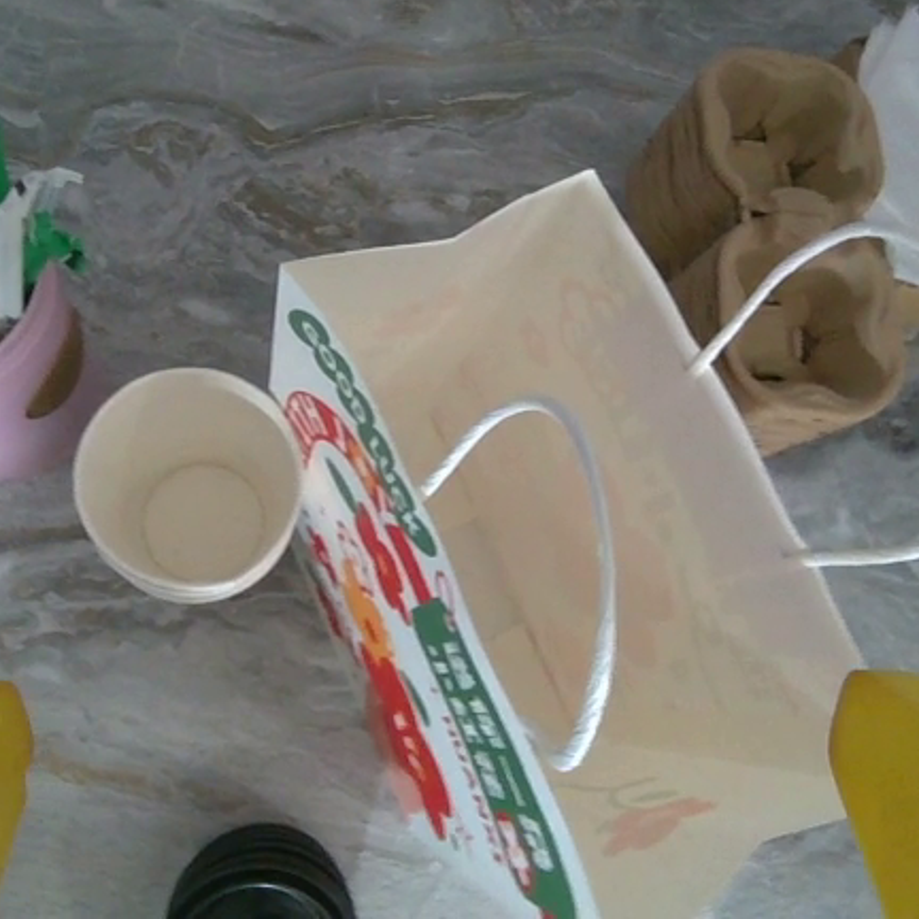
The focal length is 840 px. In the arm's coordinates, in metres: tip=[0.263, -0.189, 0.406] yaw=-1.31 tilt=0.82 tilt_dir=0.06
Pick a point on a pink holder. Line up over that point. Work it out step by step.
Pink holder: pixel (9, 418)
Spot straight below the gripper: (279, 719)
Offset right in the picture ≈ -0.135 m
Offset up in the picture ≈ 0.130 m
Picture right, in the arm's axes = (cos(yaw), sin(yaw)) = (cos(-1.31), sin(-1.31)) = (0.258, -0.966)
Picture up, in the arm's axes = (-sin(yaw), cos(yaw)) = (0.966, 0.258)
Move = offset right × picture right + offset up × picture up = -0.135 × (0.258, -0.966) + 0.130 × (0.966, 0.258) = (0.091, 0.164) m
New position = tip + move = (0.263, -0.189) + (0.091, 0.164) = (0.354, -0.025) m
Length of the move = √(0.091² + 0.164²) = 0.188 m
Lined up to begin with (within 0.02 m)? 0.188 ≥ 0.02, so no
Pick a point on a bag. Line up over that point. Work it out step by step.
Bag: pixel (539, 494)
Spot straight below the gripper: (279, 719)
Offset right in the picture ≈ 0.119 m
Offset up in the picture ≈ 0.106 m
Picture right, in the arm's axes = (cos(yaw), sin(yaw)) = (cos(-1.31), sin(-1.31)) = (0.258, -0.966)
Picture up, in the arm's axes = (-sin(yaw), cos(yaw)) = (0.966, 0.258)
Move = offset right × picture right + offset up × picture up = 0.119 × (0.258, -0.966) + 0.106 × (0.966, 0.258) = (0.133, -0.088) m
New position = tip + move = (0.263, -0.189) + (0.133, -0.088) = (0.396, -0.277) m
Length of the move = √(0.133² + (-0.088)²) = 0.159 m
Lined up to begin with (within 0.02 m)? 0.159 ≥ 0.02, so no
